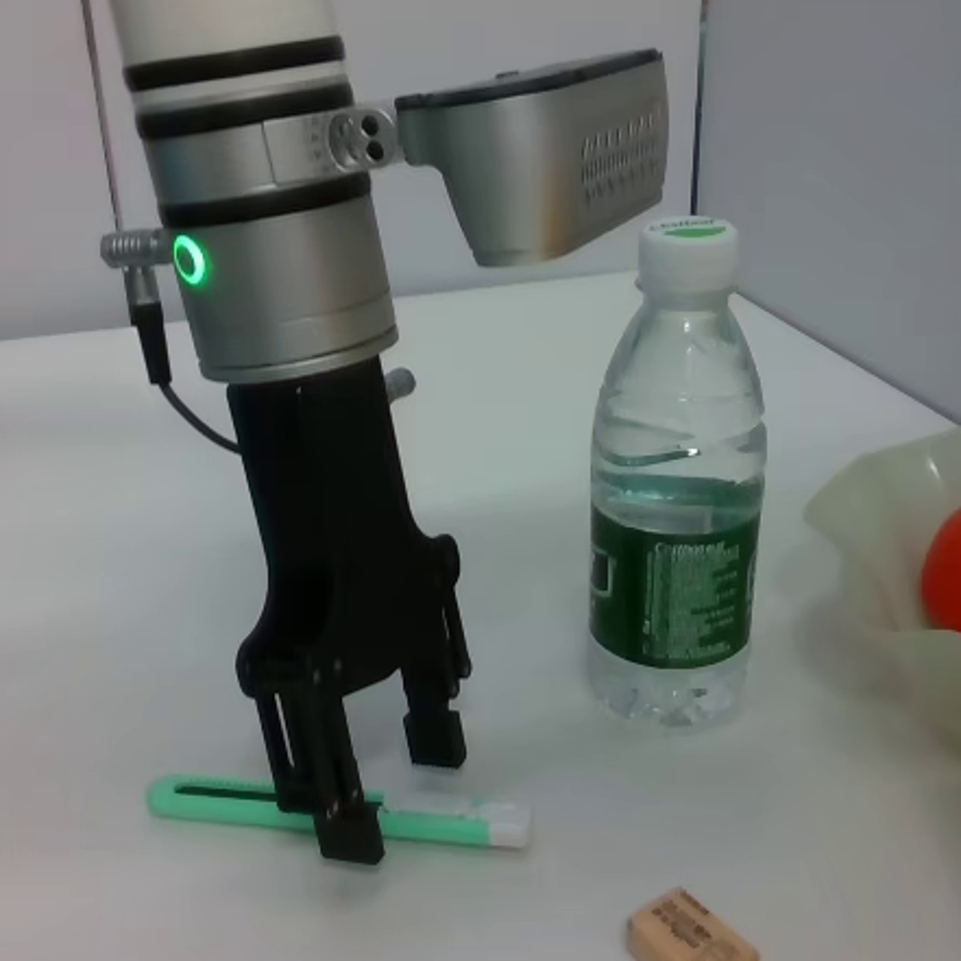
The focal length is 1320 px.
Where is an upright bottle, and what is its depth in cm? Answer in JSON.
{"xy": [678, 487], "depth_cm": 43.2}
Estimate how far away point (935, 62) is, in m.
0.694
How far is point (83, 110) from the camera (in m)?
0.811
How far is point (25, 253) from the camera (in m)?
0.838
